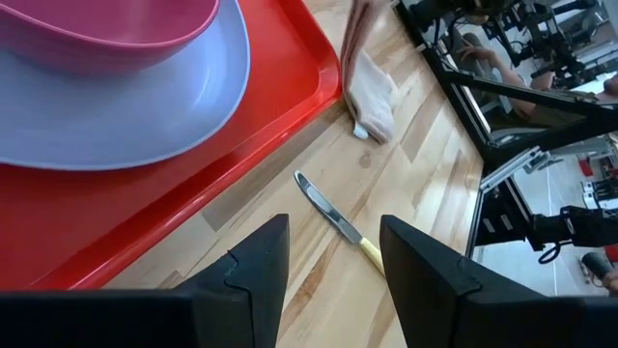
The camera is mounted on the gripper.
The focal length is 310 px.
For the surface at x=379, y=219 and the surface at x=537, y=231, whose distance to the camera is larger? the surface at x=537, y=231
Give the depth of the surface at x=285, y=208 relative to the camera. Round it. 30 centimeters
Depth to the surface at x=445, y=180, please. Round it. 57 centimeters
Between the surface at x=490, y=79 and the surface at x=401, y=224, what's closest to the camera? the surface at x=401, y=224
What's the distance from my viewpoint to the surface at x=517, y=217? Round it. 76 centimeters
How much is the distance from the surface at x=537, y=231 to the surface at x=379, y=219? Round it. 62 centimeters
